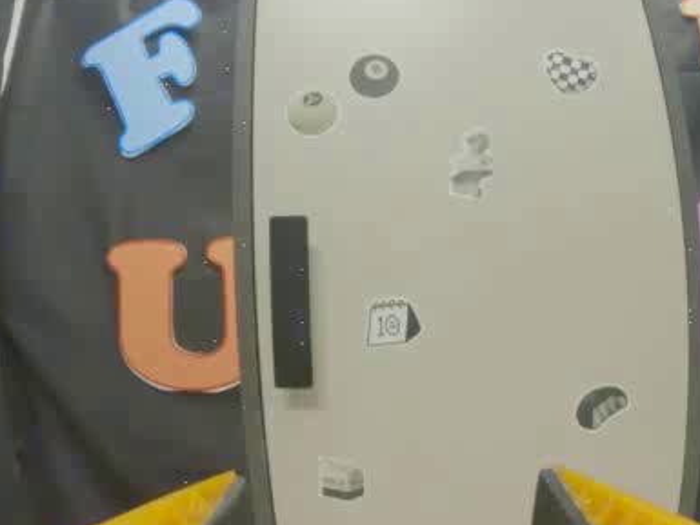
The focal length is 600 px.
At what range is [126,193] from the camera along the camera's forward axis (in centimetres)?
122.2

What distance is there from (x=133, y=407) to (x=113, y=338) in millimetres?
178

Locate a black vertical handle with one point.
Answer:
[290, 302]

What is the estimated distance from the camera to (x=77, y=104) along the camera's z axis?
4.136 ft

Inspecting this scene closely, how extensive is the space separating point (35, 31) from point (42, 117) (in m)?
0.29

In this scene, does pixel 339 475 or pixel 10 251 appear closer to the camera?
pixel 339 475

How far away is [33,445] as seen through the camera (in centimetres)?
123.3

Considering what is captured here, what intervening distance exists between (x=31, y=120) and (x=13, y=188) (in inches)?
7.46

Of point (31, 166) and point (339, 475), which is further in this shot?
point (31, 166)

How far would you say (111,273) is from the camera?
1.25 m

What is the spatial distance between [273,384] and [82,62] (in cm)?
117.2

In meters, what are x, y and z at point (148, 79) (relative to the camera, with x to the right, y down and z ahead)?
(-0.454, -0.467, 1.219)

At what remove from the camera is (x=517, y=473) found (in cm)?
47.6

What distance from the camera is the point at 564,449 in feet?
1.54

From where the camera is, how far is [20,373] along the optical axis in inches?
49.04

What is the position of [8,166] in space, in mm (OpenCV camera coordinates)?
(-827, -263, 1253)

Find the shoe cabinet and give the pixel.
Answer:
[473, 293]

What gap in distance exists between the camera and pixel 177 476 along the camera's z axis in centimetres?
118.3
